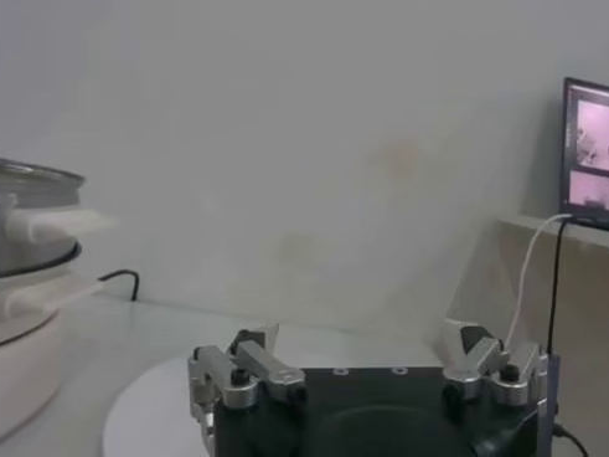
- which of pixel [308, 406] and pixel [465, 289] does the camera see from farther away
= pixel [465, 289]
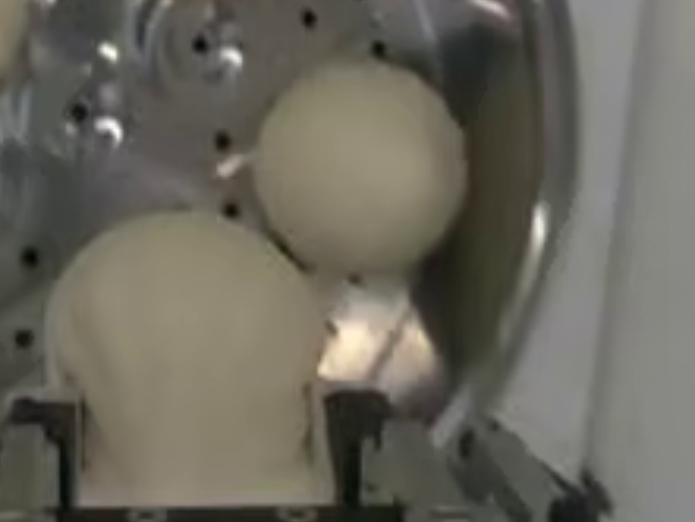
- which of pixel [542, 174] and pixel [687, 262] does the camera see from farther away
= pixel [687, 262]
